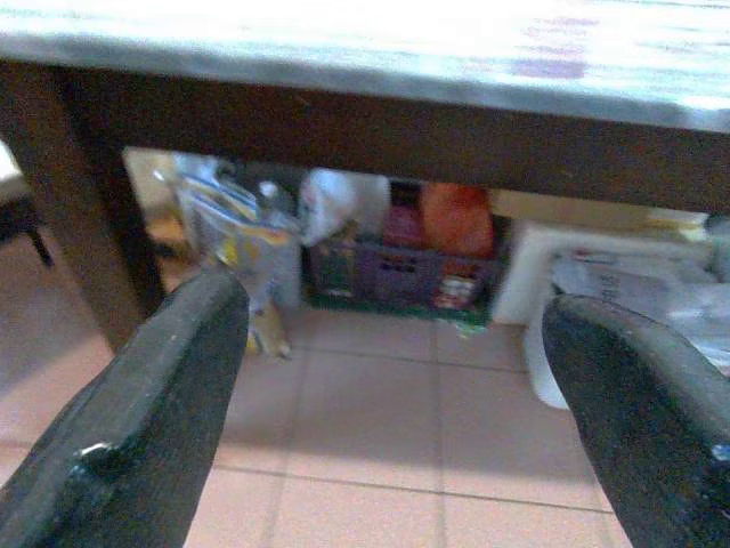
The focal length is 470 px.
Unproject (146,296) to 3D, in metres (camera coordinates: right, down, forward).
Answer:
(-0.252, 0.029, 0.522)

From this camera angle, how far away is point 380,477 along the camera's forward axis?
2.743 ft

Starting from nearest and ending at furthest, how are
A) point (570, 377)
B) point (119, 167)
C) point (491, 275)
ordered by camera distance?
point (570, 377)
point (119, 167)
point (491, 275)

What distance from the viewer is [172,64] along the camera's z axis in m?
0.299

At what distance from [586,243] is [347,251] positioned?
49.0 centimetres

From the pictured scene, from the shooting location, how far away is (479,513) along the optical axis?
2.654 ft

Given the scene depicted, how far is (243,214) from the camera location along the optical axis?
0.839m

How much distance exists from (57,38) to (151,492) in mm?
335

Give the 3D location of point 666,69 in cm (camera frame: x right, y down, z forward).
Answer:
(20.0, -13.6, 31.3)

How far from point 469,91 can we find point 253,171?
764mm

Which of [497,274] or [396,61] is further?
[497,274]

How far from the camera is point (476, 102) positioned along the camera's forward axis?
0.304m

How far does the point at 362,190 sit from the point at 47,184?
0.676 metres

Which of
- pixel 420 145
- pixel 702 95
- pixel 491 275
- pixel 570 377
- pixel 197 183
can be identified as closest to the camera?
pixel 570 377

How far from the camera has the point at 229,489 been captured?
0.800 meters

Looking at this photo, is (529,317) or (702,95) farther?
(529,317)

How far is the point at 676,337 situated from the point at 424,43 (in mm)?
287

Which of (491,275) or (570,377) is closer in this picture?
(570,377)

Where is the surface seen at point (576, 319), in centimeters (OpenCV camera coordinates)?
(4.0, 0.9, 8.9)

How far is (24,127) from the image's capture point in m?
0.371

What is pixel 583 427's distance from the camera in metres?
0.090

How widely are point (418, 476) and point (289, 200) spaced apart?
1.919 ft

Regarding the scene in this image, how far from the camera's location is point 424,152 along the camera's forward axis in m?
0.367
